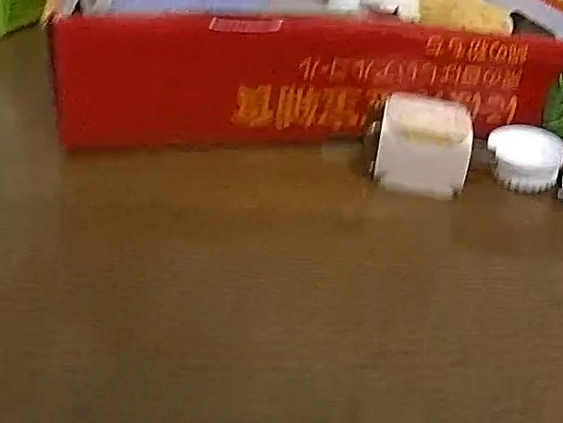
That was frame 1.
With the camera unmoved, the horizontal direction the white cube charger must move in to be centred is left.
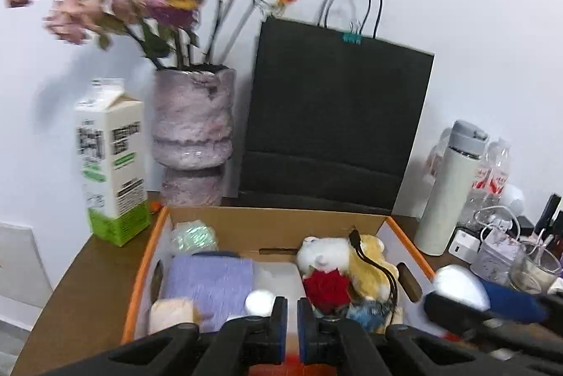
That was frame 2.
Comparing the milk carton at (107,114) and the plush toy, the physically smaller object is the plush toy.
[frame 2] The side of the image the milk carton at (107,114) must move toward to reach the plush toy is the right.
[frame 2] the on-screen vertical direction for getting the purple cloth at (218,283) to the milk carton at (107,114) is up
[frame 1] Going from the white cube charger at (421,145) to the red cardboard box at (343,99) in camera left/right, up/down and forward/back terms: 32 millimetres left, 28 millimetres up and 24 millimetres forward.
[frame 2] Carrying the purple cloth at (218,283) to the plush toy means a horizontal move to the right in the frame.
